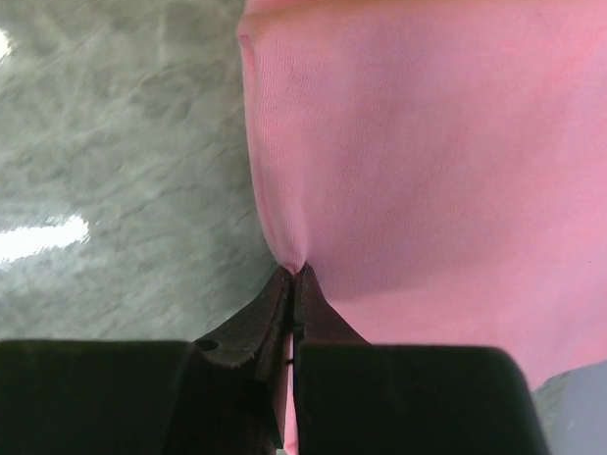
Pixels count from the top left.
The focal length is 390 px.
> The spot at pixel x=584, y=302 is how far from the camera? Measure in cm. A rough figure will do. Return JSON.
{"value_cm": 21}
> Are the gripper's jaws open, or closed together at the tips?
Closed together at the tips
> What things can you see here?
Pink cloth, dark gripper jaws, mottled grey surface
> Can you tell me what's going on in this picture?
A dark two-jawed gripper is at the edge of a piece of pink fabric, over a shiny, mottled grey surface.
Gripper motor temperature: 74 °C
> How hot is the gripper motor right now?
74 °C
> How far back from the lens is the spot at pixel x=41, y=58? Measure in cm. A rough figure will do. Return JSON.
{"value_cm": 10}
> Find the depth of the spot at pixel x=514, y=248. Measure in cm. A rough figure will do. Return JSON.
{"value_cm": 17}
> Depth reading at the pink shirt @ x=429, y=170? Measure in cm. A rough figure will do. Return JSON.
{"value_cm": 14}
